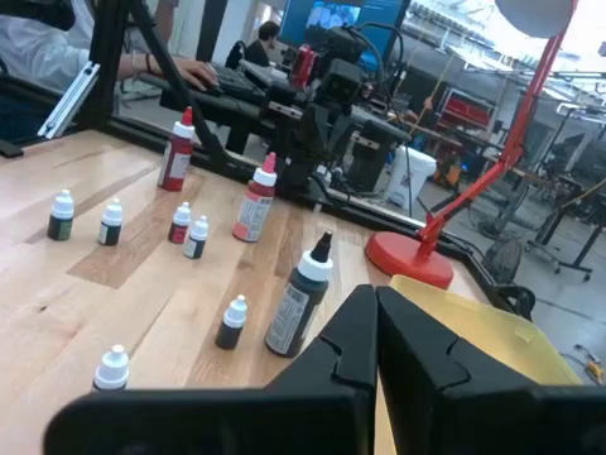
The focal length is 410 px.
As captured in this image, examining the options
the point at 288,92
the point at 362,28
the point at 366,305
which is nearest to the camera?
the point at 366,305

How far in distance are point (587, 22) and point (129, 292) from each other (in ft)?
18.081

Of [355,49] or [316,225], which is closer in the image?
[355,49]

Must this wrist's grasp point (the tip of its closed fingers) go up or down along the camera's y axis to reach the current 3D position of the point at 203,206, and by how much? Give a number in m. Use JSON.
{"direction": "up", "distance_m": 0.049}

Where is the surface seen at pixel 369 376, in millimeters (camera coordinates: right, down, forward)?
(10, 23, 62)

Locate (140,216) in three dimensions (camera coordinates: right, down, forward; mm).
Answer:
(-194, -13, 508)

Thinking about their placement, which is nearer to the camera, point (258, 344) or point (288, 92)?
point (258, 344)

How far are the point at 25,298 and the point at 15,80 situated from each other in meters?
0.596

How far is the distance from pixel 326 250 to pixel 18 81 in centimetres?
71.1

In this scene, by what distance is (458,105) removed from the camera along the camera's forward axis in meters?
4.283

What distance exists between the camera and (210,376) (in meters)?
0.320

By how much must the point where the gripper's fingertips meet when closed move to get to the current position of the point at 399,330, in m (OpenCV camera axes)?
(0.000, 0.001, -0.030)

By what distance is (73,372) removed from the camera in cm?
28.6

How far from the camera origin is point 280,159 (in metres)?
0.742

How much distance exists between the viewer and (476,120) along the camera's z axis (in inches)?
167.34

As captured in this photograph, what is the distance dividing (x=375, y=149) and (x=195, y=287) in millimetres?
337

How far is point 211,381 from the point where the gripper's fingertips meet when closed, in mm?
246

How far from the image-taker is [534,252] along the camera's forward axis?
4.575 m

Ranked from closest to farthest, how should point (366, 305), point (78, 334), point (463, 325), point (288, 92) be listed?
1. point (366, 305)
2. point (78, 334)
3. point (463, 325)
4. point (288, 92)

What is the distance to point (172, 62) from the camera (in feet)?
2.266

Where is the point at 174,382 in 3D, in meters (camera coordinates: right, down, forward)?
(-0.093, 0.113, 0.304)

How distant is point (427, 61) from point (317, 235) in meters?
4.186

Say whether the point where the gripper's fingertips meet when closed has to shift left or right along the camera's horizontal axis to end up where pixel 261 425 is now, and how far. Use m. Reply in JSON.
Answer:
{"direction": "left", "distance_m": 0.023}

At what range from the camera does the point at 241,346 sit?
0.361 metres

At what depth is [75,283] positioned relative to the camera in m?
0.364

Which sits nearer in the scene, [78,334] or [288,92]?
[78,334]

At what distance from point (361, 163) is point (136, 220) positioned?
1.138ft
